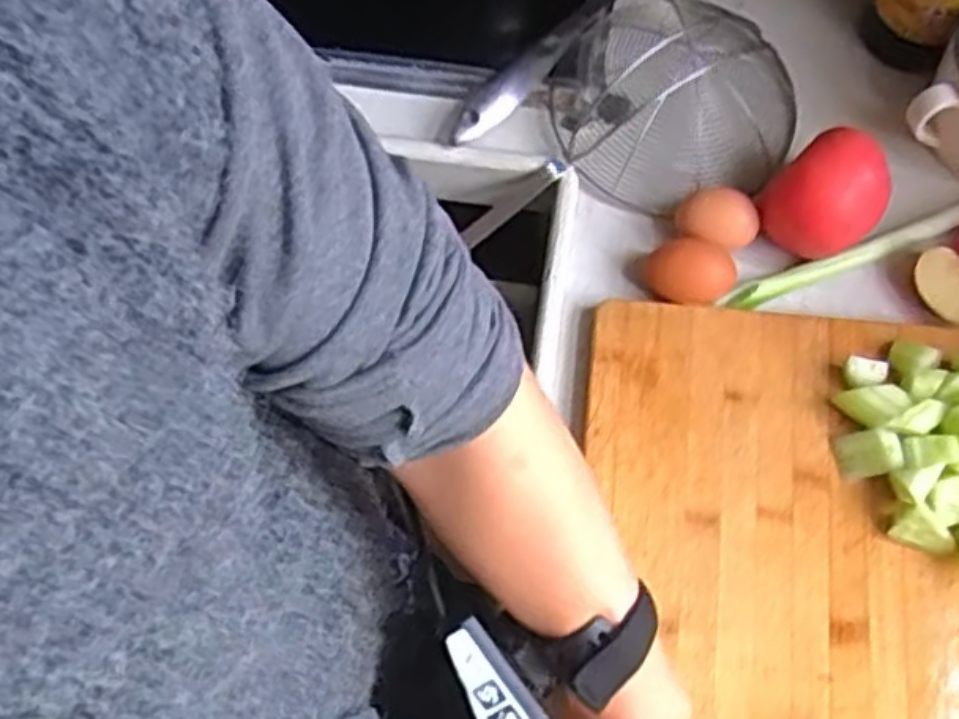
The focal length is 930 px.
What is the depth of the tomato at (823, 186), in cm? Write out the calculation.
Edge pixels: (772, 245), (879, 143)
Real span ≈ 9.5 cm
Span in the image = √((879 - 772)² + (245 - 143)²) = 148 px
Depth = focal length · real span / span in the image = 930 · 9.5 / 148 = 59.7 cm
